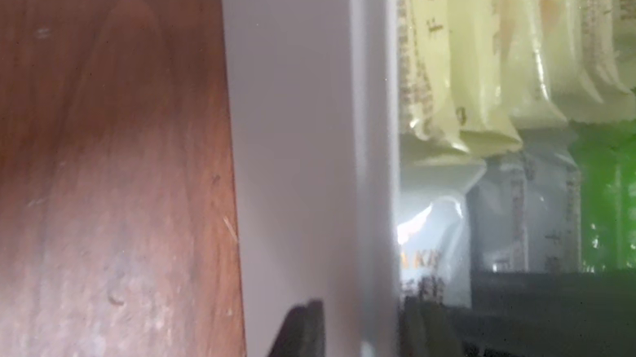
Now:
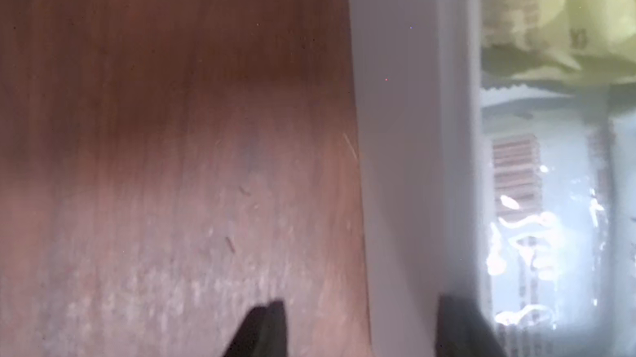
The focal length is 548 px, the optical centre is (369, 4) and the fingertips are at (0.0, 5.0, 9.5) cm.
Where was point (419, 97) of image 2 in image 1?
[338, 196]
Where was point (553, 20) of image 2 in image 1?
[442, 105]
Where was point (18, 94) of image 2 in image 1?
out of view
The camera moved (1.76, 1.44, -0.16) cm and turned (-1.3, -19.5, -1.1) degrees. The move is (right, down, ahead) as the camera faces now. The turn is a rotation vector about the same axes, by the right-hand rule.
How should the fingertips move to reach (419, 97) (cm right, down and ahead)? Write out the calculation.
Same point in image 1: (338, 196)
Lens distortion: small
With the camera's turn undone = (338, 196) rotated by (1.3, 19.5, 1.1) degrees = (525, 190)
Shift in x = 525 - 419 = 106 px
Pixels from centre = 525 - 369 = 156 px
Depth = (focal length × move right - pixels from centre × move ahead) / shift = (548 × 1.76 - 156 × (-0.16)) / 106 = (964.48 - (-24.96)) / 106 = 989.44 / 106 = 9.3 cm
Right of the camera = (x - centre x) × depth / focal length = (419 - 369) × 9.3 / 548 = 0.8 cm
Down from the camera = (y - centre y) × depth / focal length = (97 - 4) × 9.3 / 548 = 1.6 cm
From the fingertips = (right, down, depth) - fingertips = (0.8, 1.6, 9.3) - (0.0, 5.0, 9.5) = (0.8, -3.4, -0.2) cm
If I closed now, would that point be between the fingertips? no
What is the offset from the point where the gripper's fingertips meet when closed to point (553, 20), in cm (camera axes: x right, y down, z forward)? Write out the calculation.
Same point in image 1: (442, 105)
Lens distortion: small
With the camera's turn undone = (442, 105) rotated by (1.3, 19.5, 1.1) degrees = (646, 106)
Shift in x = 646 - 553 = 93 px
Pixels from centre = 646 - 369 = 277 px
Depth = (focal length × move right - pixels from centre × move ahead) / shift = (548 × 1.76 - 277 × (-0.16)) / 93 = (964.48 - (-44.32)) / 93 = 1008.8 / 93 = 10.8 cm
Right of the camera = (x - centre x) × depth / focal length = (553 - 369) × 10.8 / 548 = 3.6 cm
Down from the camera = (y - centre y) × depth / focal length = (20 - 4) × 10.8 / 548 = 0.3 cm
From the fingertips = (right, down, depth) - fingertips = (3.6, 0.3, 10.8) - (0.0, 5.0, 9.5) = (3.6, -4.7, 1.3) cm
If I closed now, would that point be between the fingertips? no
